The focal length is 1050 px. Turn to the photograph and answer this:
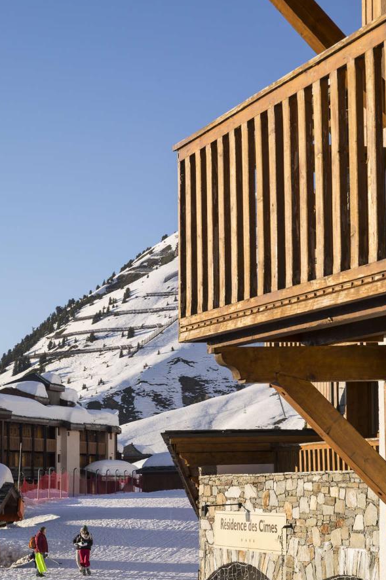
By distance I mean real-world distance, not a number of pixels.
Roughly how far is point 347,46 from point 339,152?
543 mm

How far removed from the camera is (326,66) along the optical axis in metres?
5.67

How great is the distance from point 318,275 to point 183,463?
1078 centimetres

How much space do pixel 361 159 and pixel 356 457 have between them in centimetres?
212

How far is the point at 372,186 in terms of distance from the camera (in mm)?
5193

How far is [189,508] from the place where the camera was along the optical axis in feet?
144

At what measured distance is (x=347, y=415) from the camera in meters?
12.4

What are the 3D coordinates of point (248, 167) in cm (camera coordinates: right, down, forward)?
(34, -75, 641)

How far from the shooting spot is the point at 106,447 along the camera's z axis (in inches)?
2832

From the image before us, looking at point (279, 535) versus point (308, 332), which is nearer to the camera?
point (308, 332)

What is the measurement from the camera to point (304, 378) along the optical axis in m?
6.84

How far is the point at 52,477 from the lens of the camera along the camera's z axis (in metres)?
58.2

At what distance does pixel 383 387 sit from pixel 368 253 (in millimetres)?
2024

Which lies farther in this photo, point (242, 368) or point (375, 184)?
point (242, 368)

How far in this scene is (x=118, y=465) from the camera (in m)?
65.5

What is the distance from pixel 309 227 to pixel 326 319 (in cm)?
52

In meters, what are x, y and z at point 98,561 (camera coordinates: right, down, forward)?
(-2.71, 7.81, 29.94)

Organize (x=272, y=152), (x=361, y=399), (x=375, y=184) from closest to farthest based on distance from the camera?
(x=375, y=184)
(x=272, y=152)
(x=361, y=399)

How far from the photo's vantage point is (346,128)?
5.59 meters

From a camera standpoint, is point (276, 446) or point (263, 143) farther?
point (276, 446)

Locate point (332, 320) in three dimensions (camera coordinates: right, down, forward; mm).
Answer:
(773, 169, 5806)

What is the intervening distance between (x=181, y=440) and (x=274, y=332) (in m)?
9.36

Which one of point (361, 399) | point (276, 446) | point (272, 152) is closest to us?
point (272, 152)
